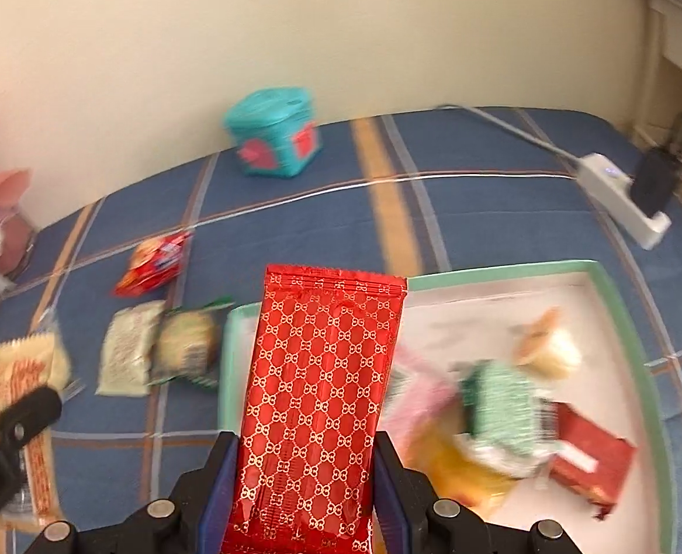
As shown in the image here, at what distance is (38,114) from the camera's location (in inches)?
13.62

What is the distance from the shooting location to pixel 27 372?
0.111 meters

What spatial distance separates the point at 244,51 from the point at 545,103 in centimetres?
42.6

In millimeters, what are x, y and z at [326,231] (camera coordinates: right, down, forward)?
(-12, -42, 325)

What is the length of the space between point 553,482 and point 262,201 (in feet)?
1.182

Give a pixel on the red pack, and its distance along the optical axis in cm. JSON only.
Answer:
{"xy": [322, 402], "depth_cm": 10.7}

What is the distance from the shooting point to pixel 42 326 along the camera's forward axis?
10.73 inches

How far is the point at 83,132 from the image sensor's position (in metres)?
0.394

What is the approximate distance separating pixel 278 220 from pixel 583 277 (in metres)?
0.282

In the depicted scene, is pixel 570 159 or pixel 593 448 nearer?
pixel 593 448

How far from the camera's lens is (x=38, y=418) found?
0.328 feet

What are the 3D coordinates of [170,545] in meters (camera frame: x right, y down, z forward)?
(-0.035, 0.055, 0.053)

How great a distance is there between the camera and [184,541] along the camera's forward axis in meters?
0.055

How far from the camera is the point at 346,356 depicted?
0.116 meters

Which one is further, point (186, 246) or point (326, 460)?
point (186, 246)

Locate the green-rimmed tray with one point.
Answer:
(637, 367)

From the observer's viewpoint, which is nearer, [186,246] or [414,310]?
[414,310]

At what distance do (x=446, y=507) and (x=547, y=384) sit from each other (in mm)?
188

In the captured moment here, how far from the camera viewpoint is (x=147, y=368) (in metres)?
0.261
